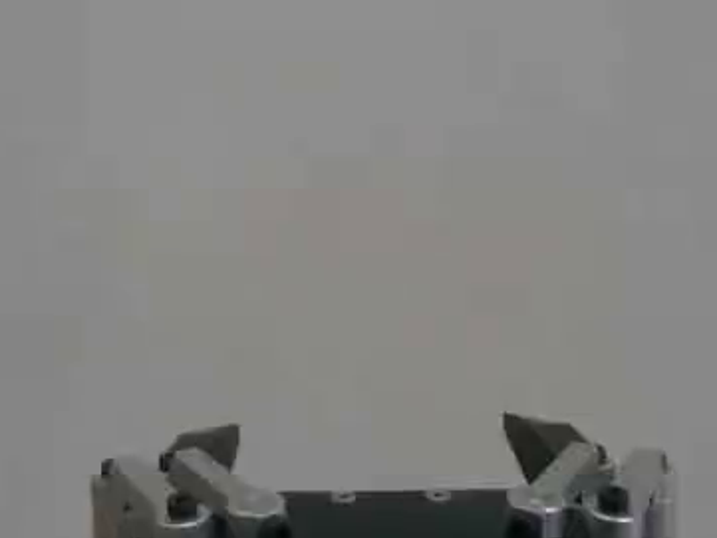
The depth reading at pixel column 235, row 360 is 66.5 cm.
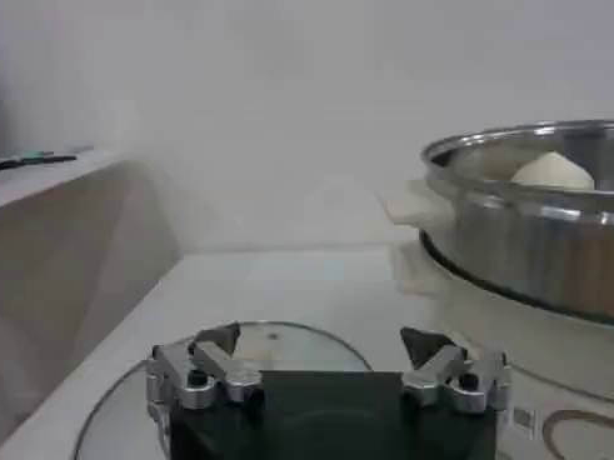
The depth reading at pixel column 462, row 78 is 62.9 cm.
